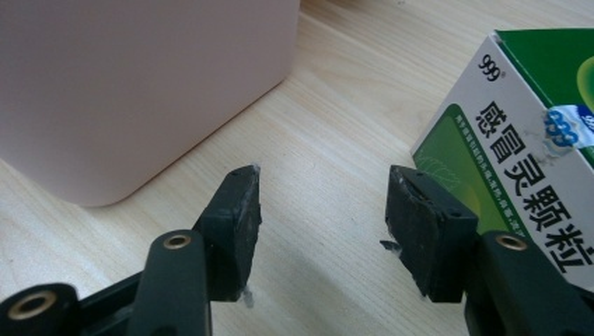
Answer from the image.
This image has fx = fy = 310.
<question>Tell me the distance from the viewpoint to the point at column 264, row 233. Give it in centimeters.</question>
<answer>14.2 centimeters, roughly.</answer>
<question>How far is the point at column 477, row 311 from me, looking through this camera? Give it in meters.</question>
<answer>Looks like 0.065 meters.</answer>
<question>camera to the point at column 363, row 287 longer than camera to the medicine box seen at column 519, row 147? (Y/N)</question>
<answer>Y</answer>
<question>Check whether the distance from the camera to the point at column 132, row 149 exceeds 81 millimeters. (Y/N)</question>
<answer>Y</answer>
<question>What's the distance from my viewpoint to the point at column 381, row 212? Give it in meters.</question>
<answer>0.152 meters from the camera.</answer>
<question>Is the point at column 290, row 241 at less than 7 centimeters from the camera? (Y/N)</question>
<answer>N</answer>
